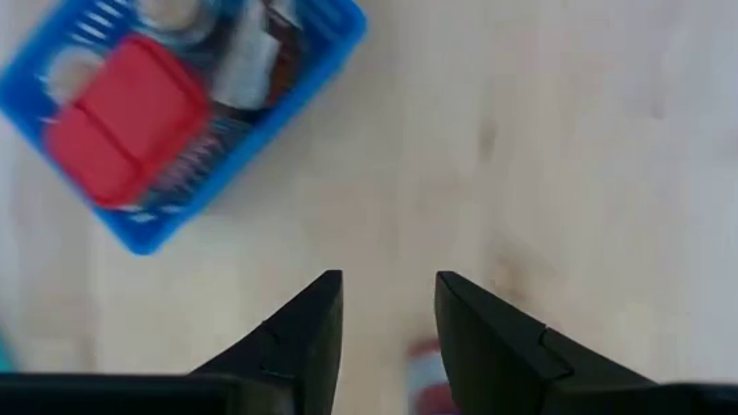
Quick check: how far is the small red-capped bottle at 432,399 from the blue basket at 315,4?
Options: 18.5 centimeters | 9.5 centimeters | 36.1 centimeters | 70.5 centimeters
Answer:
18.5 centimeters
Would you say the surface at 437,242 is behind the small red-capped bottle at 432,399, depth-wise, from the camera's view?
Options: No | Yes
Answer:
Yes
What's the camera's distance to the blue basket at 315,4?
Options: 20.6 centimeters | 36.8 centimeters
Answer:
20.6 centimeters
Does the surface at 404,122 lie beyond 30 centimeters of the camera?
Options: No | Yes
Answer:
No
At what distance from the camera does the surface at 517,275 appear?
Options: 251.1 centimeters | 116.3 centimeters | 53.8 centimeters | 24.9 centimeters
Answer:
24.9 centimeters
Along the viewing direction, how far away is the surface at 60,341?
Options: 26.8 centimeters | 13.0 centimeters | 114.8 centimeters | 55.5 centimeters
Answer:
26.8 centimeters
